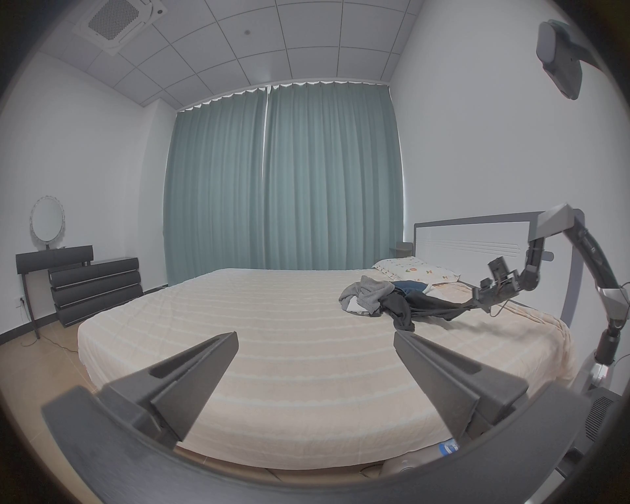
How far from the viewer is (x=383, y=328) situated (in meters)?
0.564

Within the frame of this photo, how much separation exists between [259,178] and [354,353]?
2041 millimetres

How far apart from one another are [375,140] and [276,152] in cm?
123.1

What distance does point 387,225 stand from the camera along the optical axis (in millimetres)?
1925

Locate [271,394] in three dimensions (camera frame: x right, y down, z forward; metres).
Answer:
(-0.092, 0.309, 0.293)

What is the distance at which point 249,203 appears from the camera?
1949mm

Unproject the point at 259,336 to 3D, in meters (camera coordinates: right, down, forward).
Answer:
(-0.184, 0.286, 0.521)

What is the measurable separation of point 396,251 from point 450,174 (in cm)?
103.8

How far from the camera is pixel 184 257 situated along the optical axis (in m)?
2.061

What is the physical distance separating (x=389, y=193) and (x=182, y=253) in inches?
113.36

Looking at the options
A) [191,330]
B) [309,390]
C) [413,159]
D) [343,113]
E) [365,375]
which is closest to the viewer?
[309,390]

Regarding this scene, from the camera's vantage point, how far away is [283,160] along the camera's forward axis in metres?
1.881

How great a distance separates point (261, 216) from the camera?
194.0 centimetres

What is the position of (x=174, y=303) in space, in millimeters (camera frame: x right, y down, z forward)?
(-724, 266, 707)

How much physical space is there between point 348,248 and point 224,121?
2433 mm

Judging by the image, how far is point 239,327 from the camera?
0.570 metres

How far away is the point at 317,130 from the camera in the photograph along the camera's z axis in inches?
71.79

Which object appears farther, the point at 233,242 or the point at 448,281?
the point at 233,242

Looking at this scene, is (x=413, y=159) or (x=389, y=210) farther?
(x=389, y=210)

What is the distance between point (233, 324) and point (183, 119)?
3233mm

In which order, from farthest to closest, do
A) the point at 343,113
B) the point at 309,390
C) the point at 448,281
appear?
the point at 343,113, the point at 448,281, the point at 309,390

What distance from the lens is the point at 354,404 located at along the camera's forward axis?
0.269 m

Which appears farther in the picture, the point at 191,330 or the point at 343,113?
the point at 343,113
